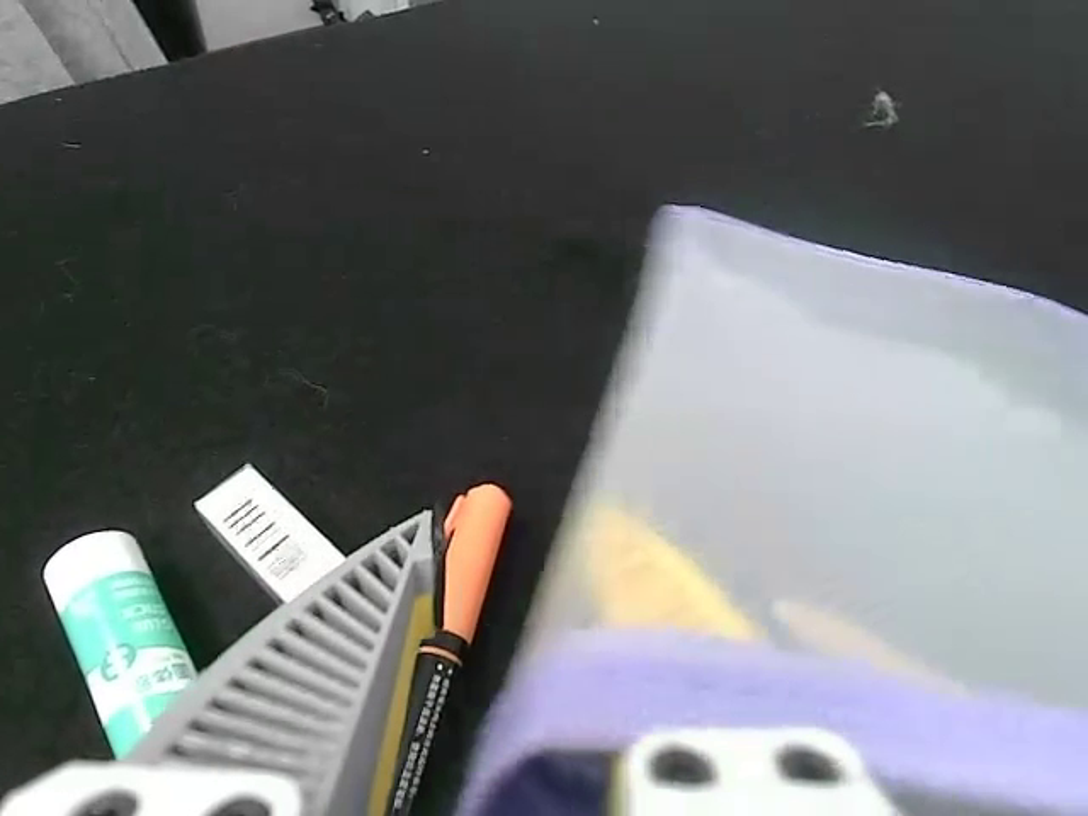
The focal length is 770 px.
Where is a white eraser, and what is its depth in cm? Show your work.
Position in the image: (266, 529)
Edges: (240, 557), (295, 507)
Size in the image = √((295 - 240)² + (557 - 507)²) = 74 px
Actual size ≈ 1.7 cm
Depth = focal length · actual size / size in the image = 770 · 1.7 / 74 = 17.7 cm
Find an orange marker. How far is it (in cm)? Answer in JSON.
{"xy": [463, 578], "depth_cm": 18.6}
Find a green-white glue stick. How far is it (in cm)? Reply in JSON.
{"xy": [113, 636], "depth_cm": 16.4}
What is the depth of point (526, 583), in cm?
19.9
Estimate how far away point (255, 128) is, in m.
0.315
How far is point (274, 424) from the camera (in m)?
0.227
